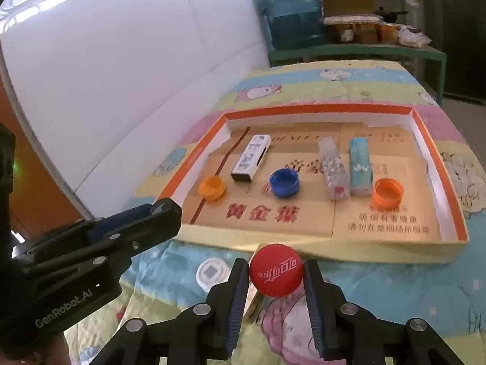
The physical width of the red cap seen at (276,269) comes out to 2.8 centimeters.
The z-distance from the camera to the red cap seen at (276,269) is 11.4 centimeters.
